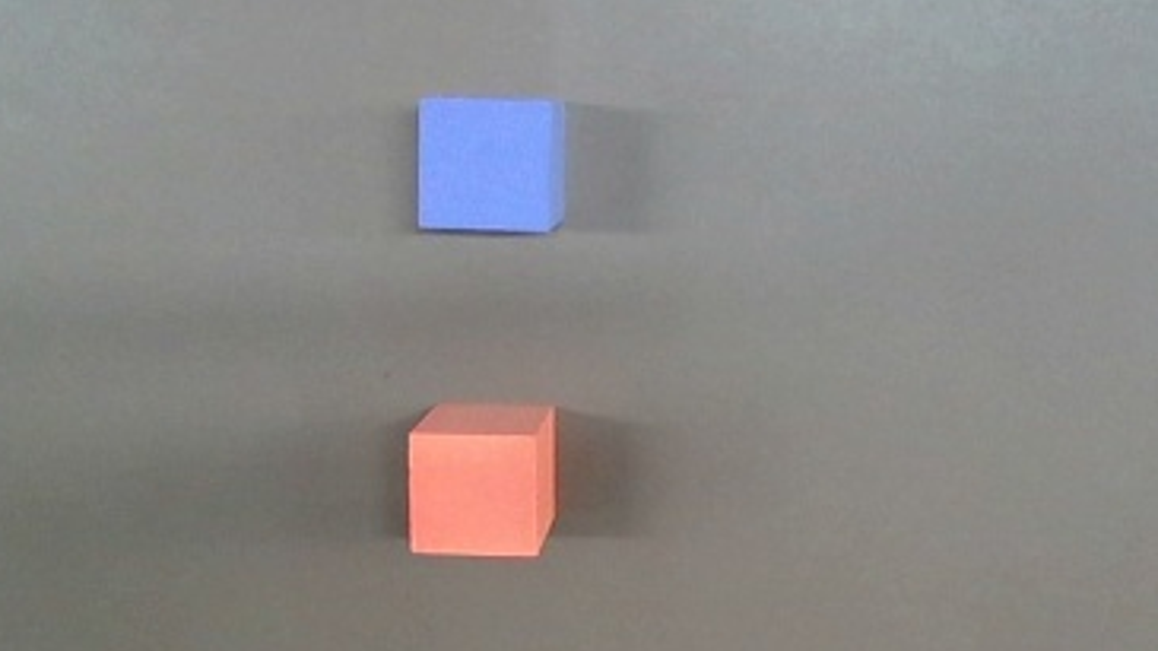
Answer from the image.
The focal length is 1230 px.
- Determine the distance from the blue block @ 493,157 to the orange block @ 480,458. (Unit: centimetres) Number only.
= 14.3
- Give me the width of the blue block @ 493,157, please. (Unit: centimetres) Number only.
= 6.6
